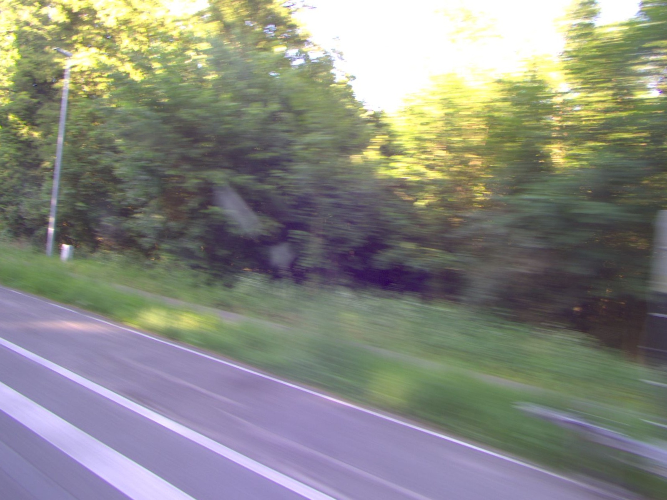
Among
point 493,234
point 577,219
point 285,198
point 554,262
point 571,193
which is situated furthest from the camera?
point 285,198

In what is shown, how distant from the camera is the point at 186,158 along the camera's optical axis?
41.5ft

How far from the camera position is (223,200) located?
1315 centimetres

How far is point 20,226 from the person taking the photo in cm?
2137

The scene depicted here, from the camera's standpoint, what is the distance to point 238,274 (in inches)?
555

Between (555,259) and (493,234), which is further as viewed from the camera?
(493,234)

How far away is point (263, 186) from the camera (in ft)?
41.6

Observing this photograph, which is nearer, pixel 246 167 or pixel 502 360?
pixel 502 360

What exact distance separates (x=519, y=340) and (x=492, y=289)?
164 centimetres

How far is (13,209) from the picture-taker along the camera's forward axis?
20.4m

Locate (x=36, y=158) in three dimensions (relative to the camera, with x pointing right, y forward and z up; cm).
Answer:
(-1542, 2128, 457)

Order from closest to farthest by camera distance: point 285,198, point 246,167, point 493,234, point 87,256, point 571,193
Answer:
point 571,193 < point 493,234 < point 285,198 < point 246,167 < point 87,256

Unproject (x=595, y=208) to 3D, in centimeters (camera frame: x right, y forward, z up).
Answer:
(474, 750, 72)

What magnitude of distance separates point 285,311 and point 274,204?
453 cm

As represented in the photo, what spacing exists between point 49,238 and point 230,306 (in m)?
15.5

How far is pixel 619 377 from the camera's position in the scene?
23.1 ft

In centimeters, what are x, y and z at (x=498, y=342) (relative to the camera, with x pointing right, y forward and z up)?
(329, 822, -178)

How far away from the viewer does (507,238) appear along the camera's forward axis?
908 centimetres

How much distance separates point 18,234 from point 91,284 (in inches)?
586

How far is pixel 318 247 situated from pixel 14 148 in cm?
1812

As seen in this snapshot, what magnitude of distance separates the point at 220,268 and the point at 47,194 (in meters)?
11.5

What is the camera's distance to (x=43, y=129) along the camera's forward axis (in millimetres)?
19968

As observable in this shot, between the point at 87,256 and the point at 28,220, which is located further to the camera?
the point at 28,220
